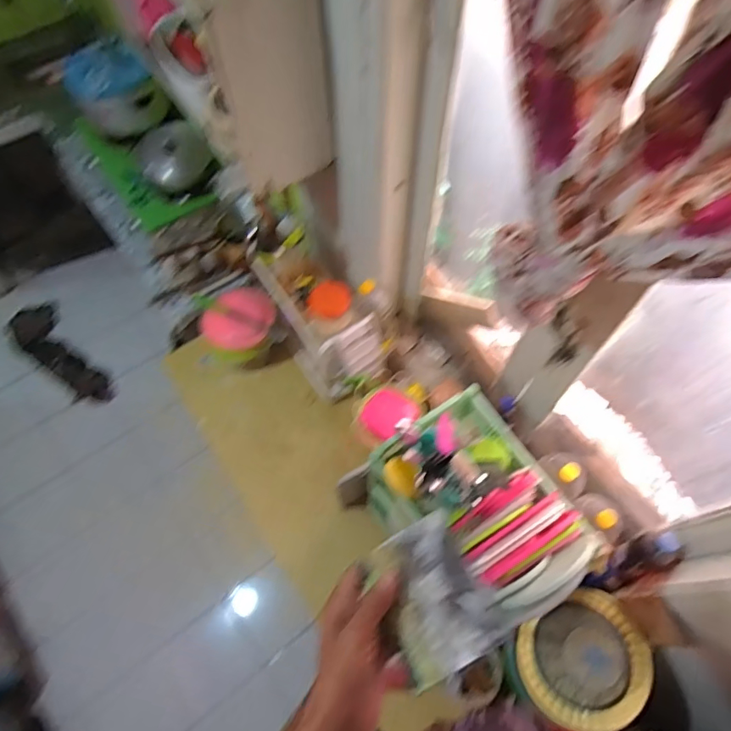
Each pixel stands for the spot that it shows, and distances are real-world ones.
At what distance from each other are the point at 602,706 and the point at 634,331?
2.515 ft

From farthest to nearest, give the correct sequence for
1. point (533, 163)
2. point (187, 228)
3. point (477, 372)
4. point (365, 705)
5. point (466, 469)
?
1. point (187, 228)
2. point (477, 372)
3. point (466, 469)
4. point (533, 163)
5. point (365, 705)

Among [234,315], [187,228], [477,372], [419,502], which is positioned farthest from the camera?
[187,228]

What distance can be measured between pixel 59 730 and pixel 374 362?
1923 millimetres

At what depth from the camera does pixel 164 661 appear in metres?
2.070

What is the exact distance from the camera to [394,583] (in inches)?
16.90

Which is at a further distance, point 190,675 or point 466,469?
point 190,675

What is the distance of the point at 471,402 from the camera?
1026 millimetres

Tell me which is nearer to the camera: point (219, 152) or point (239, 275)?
point (219, 152)

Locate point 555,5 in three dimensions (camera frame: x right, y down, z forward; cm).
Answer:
(18.1, -34.1, 45.5)

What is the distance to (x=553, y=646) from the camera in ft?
3.333

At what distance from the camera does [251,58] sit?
0.828 meters

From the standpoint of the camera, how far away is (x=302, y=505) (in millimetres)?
1708

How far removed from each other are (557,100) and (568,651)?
3.267 ft

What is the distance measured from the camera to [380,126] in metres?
0.910

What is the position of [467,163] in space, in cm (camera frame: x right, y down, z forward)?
(20.4, -40.3, 95.9)

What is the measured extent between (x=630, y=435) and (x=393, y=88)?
1586 millimetres

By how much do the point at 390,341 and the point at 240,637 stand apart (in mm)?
1592

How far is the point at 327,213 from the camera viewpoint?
1338mm

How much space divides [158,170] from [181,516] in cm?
128.6

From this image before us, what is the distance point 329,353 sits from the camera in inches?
50.10

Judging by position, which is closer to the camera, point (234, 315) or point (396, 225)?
point (396, 225)

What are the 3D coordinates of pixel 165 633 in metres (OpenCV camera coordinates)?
(-0.870, 1.170, 2.127)
